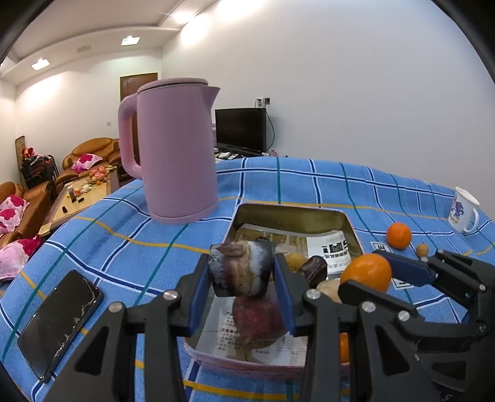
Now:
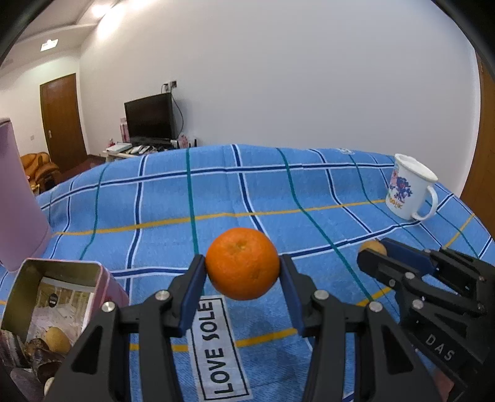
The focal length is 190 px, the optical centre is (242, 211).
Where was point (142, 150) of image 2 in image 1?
[230, 156]
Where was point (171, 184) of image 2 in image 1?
[336, 183]
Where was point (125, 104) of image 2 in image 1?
[216, 111]
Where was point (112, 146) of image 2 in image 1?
hidden
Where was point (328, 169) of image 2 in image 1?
[417, 192]
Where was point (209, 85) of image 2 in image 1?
[301, 107]
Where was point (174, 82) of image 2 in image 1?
[267, 99]
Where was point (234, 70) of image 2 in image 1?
[325, 98]
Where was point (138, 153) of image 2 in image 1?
[226, 158]
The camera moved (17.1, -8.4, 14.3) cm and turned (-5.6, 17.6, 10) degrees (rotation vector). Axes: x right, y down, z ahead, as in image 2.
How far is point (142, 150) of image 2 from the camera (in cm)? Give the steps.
Same point in image 1: (230, 156)
Lens distortion: too large to triangulate
Depth ≈ 158.8 cm
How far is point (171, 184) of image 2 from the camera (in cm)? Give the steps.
Same point in image 1: (336, 183)
Lens distortion: too large to triangulate
Depth ≈ 26.3 cm
